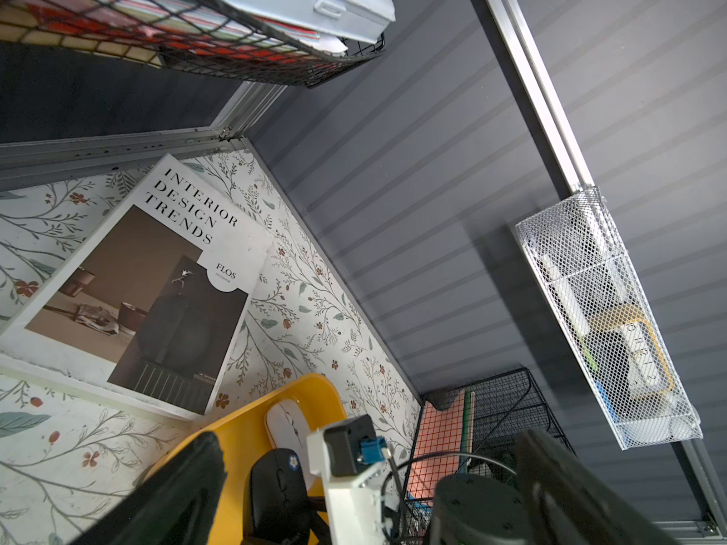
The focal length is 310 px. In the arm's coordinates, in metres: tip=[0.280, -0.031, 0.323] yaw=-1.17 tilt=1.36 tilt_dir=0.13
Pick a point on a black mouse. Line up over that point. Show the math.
Black mouse: pixel (278, 489)
Where the gripper would land: (60, 528)
Error right in the image ~ 0.120 m
Error up in the image ~ 0.027 m
Image right, in the arm's axes = (cos(yaw), sin(yaw)) = (cos(-1.17), sin(-1.17)) = (0.390, -0.921)
Image up, in the arm's axes = (-sin(yaw), cos(yaw)) = (0.921, 0.390)
Move = error right * image right + error up * image up = 0.120 * (0.390, -0.921) + 0.027 * (0.921, 0.390) = (0.072, -0.100) m
Target = tip + move = (0.280, -0.031) + (0.072, -0.100) = (0.352, -0.131) m
Distance to move = sqrt(0.072**2 + (-0.100)**2) = 0.123 m
Already lined up (within 0.02 m)? 0.123 >= 0.02, so no
